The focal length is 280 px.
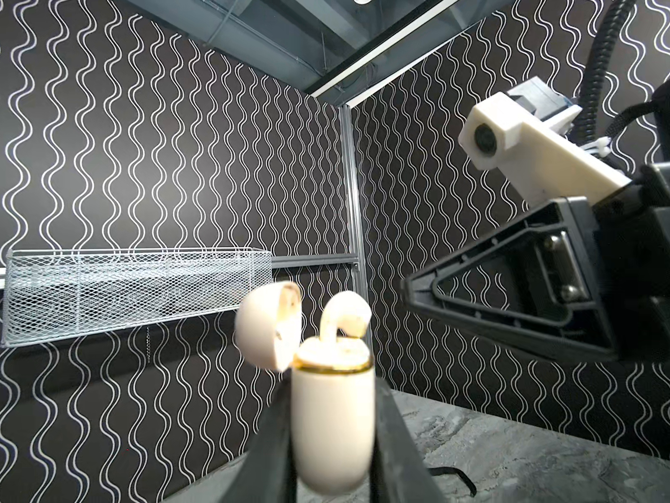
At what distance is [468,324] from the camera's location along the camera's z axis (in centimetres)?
12.9

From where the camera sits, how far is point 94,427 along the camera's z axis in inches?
19.87

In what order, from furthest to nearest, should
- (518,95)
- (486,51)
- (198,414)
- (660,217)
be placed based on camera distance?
(486,51) > (198,414) > (518,95) > (660,217)

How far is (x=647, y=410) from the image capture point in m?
0.552

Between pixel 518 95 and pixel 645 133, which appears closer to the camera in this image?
pixel 518 95

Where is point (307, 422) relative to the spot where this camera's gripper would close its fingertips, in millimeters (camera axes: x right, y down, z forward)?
(-6, -9, -30)

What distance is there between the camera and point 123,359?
543 mm

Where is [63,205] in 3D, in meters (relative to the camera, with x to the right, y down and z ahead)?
(-0.481, -0.077, 0.498)

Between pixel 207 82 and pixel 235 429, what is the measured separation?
803mm

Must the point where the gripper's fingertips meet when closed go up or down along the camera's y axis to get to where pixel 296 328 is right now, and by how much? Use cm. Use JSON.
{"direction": "up", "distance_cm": 2.1}

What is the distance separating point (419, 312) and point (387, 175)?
871mm

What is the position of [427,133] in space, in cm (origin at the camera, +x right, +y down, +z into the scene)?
(28.2, -33.7, 83.2)

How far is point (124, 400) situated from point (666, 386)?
100.4cm

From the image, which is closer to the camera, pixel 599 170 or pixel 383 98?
pixel 599 170

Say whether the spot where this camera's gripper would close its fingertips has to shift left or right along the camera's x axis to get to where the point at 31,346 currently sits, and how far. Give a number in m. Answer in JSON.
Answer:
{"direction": "left", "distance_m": 0.483}

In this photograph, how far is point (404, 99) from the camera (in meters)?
0.888

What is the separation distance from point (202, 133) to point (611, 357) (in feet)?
2.618

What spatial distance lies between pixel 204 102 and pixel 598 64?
0.779m

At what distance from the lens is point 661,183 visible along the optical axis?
0.099m

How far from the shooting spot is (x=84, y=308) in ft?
1.292

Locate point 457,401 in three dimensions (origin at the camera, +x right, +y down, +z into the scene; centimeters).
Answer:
(34.5, 39.2, 81.2)

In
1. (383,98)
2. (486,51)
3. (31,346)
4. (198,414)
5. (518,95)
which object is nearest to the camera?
(518,95)

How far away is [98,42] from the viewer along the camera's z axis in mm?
553

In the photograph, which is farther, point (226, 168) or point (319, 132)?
point (319, 132)

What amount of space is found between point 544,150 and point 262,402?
77.4 centimetres

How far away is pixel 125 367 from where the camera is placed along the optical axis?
0.544 m

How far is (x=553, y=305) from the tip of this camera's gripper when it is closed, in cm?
10.0
